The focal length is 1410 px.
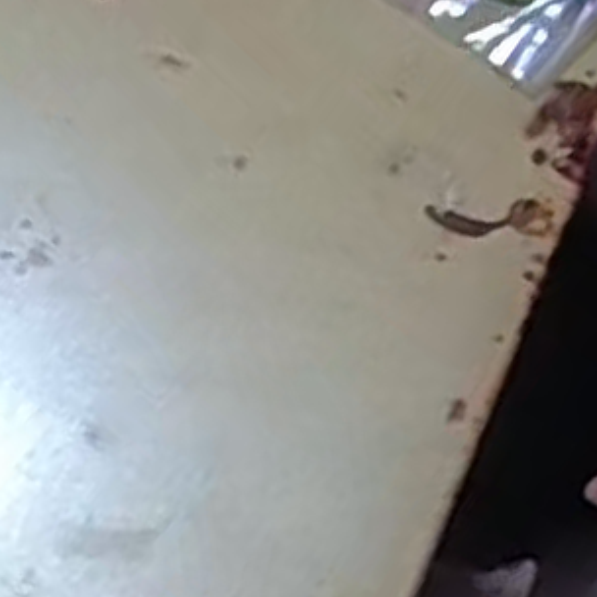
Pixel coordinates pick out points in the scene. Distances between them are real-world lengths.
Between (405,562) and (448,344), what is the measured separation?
6.1 centimetres

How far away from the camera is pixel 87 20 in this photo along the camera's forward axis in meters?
0.42

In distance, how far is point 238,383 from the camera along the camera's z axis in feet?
1.25

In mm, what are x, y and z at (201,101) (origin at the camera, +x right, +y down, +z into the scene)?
(-28, -57, 411)

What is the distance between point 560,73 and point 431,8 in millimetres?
42

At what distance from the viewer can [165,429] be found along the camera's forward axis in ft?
1.23

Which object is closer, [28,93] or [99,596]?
[99,596]

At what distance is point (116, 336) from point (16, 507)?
0.05 metres

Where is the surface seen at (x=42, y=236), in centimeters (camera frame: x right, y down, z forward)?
(-7.2, -1.7, 39.5)

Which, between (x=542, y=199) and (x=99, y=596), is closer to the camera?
(x=99, y=596)

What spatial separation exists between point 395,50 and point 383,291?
75 mm

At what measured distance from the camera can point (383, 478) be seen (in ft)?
1.22

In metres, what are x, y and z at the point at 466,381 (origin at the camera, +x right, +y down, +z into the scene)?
(0.045, 0.022, 0.381)

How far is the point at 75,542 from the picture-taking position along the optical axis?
1.195ft

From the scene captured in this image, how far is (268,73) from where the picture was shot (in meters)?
0.42

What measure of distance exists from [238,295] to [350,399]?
0.04 m

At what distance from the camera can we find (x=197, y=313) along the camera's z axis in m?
0.39

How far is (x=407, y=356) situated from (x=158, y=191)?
0.09 meters

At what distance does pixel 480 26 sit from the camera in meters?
0.41

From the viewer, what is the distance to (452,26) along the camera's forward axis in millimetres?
416
